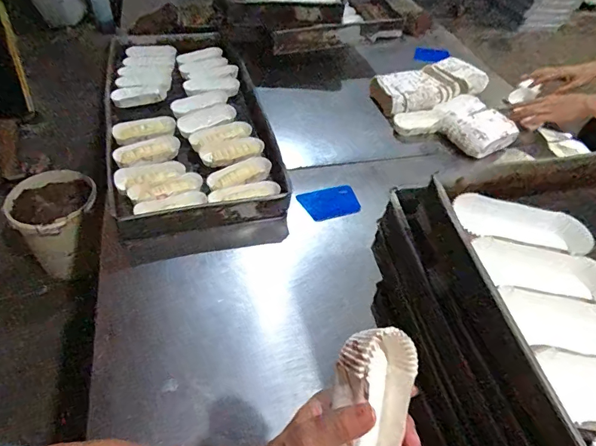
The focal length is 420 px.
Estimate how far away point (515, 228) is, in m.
0.476
